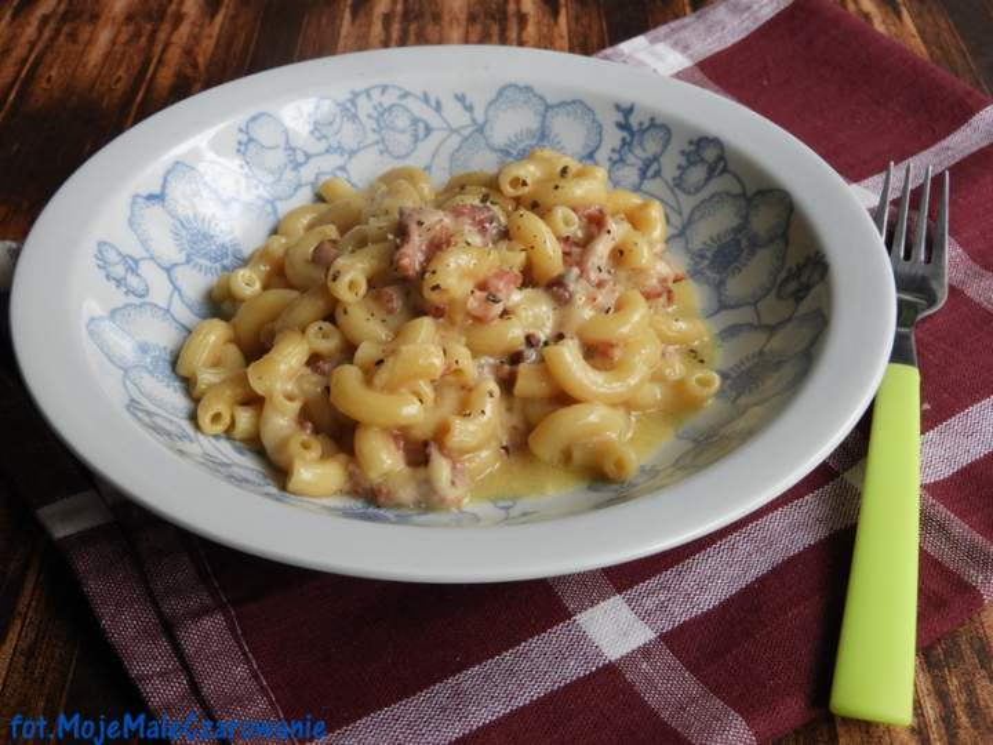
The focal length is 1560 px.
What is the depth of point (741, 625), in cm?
36.8
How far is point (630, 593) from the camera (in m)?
0.377
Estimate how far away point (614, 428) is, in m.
0.397
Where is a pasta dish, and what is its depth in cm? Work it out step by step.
Location: (453, 337)
Edge pixels: (175, 366), (693, 312)
Size in pixels = √((693 − 175)² + (366 − 312)²) = 521 px
Actual size ≈ 13.6 cm
Distance = focal length × actual size ÷ size in pixels = 1560 × 13.6 ÷ 521 = 40.7 cm
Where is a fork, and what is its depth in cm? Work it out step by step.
Location: (893, 482)
Edge pixels: (868, 718), (930, 167)
Size in pixels = √((930 − 868)² + (718 − 167)²) = 554 px
Actual size ≈ 13.2 cm
Distance = focal length × actual size ÷ size in pixels = 1560 × 13.2 ÷ 554 = 37.2 cm
